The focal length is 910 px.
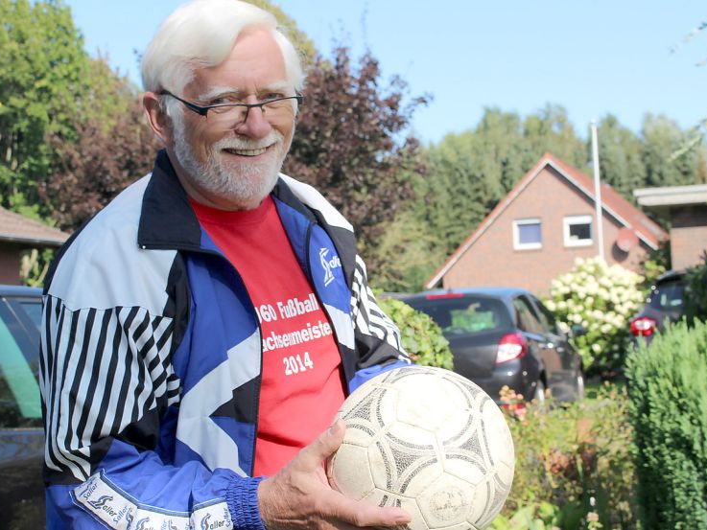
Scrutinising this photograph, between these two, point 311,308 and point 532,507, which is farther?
point 532,507

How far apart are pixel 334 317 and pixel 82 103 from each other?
43.3m

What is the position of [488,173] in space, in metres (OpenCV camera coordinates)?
(8.12, -5.48, 55.04)

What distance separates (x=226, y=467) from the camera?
6.32ft

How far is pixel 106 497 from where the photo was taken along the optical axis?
1.73 metres

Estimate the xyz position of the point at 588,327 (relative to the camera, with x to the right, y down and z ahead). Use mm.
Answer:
(4528, 1202, 17698)

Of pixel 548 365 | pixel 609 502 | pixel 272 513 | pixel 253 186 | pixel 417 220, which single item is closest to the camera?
pixel 272 513

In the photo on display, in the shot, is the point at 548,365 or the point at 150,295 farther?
the point at 548,365

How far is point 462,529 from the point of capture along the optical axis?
1.82 meters

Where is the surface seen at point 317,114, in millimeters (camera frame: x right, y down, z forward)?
(-704, -2906, 17598)

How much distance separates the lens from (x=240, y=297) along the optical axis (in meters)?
2.02

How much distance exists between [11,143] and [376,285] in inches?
1202

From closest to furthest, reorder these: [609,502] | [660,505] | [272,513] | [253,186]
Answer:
[272,513]
[253,186]
[660,505]
[609,502]

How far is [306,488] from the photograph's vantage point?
1.70 meters

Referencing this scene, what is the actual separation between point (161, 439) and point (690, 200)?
1729cm

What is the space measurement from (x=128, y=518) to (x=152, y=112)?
3.14 ft

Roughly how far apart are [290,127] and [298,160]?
51.6ft

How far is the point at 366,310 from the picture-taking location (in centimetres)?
242

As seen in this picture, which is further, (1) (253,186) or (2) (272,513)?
(1) (253,186)

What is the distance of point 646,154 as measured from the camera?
6233cm

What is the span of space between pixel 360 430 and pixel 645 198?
17.5m

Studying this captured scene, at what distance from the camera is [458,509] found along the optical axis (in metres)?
1.79

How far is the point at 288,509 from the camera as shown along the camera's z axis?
1.72m
